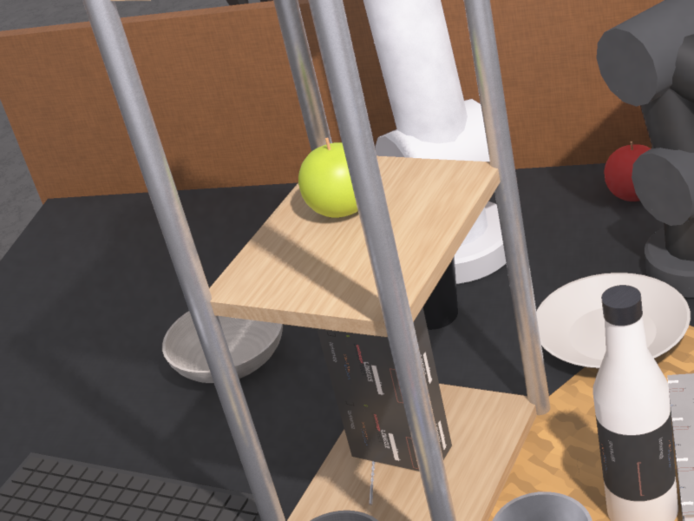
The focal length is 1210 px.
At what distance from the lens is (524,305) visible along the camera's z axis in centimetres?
110.8

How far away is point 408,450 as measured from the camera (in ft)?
3.67

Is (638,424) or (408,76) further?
(408,76)

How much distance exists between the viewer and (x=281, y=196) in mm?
1639

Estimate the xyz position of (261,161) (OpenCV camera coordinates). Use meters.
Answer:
(-0.116, -0.134, 1.655)

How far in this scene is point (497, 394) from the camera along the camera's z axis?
1.20 m

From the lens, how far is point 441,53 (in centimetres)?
128.8

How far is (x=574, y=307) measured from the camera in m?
1.29

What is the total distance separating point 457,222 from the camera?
973mm

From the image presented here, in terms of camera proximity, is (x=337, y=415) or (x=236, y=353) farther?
(x=236, y=353)

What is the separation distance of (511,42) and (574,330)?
0.40 meters

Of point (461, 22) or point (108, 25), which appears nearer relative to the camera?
point (108, 25)

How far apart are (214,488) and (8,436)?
291 mm

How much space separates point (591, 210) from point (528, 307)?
1.260 ft

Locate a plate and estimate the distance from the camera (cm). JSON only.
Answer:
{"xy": [584, 320], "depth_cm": 128.0}

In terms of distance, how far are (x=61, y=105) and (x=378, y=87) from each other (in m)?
0.45

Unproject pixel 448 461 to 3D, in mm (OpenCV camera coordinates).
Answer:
(95, 188, 1135)

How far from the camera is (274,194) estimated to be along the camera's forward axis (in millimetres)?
1647
